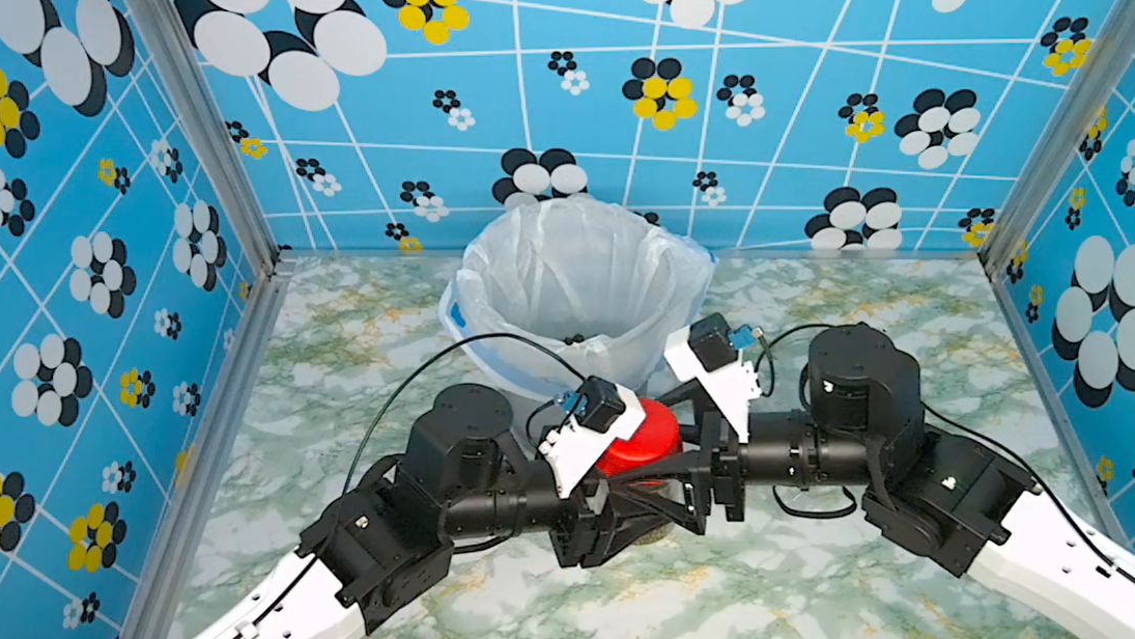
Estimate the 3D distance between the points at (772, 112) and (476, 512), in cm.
75.1
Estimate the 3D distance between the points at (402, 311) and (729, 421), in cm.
72.1
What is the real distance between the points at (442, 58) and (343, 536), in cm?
69.0
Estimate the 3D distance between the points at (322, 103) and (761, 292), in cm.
69.8
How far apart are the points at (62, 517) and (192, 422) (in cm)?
27.6
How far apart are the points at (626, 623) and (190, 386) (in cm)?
67.7
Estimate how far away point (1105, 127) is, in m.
1.008
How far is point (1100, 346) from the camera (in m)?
1.027
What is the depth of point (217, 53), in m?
0.998
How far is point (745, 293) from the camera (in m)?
1.181
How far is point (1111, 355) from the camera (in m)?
0.984
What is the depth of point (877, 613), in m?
0.879
